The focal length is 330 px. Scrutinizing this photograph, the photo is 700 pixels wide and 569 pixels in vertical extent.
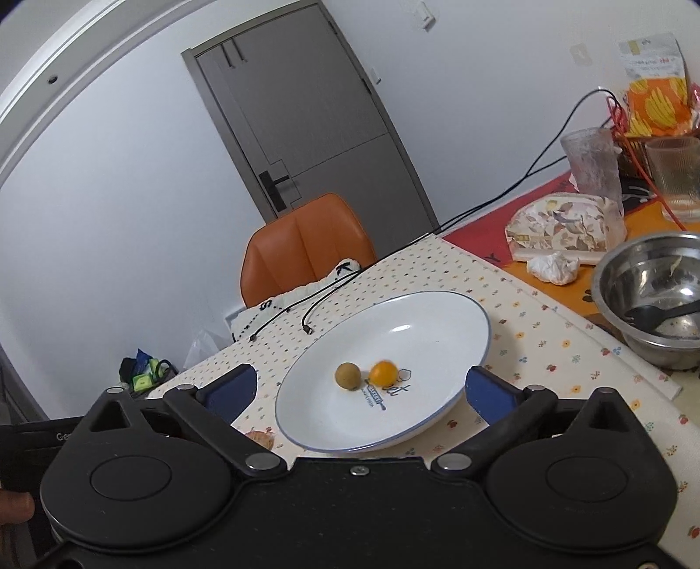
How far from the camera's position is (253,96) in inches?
58.77

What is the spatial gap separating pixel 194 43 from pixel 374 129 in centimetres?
122.1

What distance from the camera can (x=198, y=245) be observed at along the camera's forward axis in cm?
166.1

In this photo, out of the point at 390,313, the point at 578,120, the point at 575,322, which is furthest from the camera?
the point at 578,120

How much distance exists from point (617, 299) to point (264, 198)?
1.704 m

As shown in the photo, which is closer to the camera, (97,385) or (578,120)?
(578,120)

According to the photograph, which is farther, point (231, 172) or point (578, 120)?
point (231, 172)

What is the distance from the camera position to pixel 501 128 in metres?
0.885

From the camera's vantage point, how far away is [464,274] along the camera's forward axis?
0.418m

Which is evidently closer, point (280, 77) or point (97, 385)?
point (280, 77)

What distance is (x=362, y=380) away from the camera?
0.315 metres

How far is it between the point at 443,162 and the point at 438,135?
13.7 centimetres

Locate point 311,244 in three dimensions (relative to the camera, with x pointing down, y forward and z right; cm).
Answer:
(-14.1, 101.1, -15.1)

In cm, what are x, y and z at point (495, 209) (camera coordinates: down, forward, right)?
(-15.6, 59.5, 26.8)

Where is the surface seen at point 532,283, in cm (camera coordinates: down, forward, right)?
(-0.6, 32.8, 19.1)

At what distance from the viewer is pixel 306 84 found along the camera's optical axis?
1.531 m

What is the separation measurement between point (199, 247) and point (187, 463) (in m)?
1.852

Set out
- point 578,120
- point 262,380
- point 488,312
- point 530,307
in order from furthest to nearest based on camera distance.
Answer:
point 578,120 → point 262,380 → point 488,312 → point 530,307

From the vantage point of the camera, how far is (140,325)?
5.545 ft

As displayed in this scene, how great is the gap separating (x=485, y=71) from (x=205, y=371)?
107.6cm

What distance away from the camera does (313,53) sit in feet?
4.861

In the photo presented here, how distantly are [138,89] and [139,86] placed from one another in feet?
0.069

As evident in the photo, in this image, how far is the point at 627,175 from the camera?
16.54 inches
